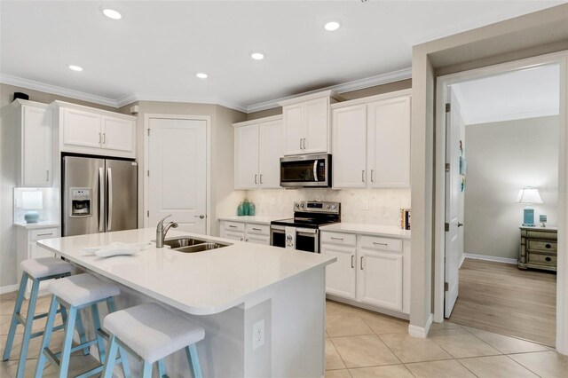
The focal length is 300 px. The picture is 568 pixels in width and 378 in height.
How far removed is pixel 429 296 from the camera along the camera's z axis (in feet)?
9.36

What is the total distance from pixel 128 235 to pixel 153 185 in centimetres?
171

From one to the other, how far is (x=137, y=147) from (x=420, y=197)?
382cm

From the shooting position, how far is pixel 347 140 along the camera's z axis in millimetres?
3590

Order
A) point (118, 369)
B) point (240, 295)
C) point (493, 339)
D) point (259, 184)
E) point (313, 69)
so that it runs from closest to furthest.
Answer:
1. point (240, 295)
2. point (118, 369)
3. point (493, 339)
4. point (313, 69)
5. point (259, 184)

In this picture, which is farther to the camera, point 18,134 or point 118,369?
point 18,134

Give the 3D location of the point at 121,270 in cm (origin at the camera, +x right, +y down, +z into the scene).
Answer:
(-90, 45, 166)

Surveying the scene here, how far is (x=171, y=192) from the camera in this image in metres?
4.38

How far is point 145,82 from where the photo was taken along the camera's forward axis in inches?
150

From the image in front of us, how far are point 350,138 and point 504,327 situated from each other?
8.02 ft

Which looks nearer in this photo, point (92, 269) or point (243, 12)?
point (92, 269)

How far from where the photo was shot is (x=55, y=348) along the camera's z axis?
243 cm

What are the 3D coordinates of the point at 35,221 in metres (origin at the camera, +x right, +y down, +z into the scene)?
(-3.08, 0.40, 3.72)

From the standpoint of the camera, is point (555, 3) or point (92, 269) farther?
point (555, 3)

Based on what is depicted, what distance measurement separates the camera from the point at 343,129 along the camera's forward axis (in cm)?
362

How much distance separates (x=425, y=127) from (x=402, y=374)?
78.0 inches

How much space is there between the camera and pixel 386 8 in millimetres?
2242

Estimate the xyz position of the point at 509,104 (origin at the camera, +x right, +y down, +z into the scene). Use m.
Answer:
(3.58, -1.34, 4.75)

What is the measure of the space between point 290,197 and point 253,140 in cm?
105

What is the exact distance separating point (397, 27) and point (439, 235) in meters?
1.94

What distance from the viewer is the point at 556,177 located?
5.01 meters

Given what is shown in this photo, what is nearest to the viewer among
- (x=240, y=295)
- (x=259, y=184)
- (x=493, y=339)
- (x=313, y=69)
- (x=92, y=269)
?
(x=240, y=295)

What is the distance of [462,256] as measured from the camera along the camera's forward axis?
558cm
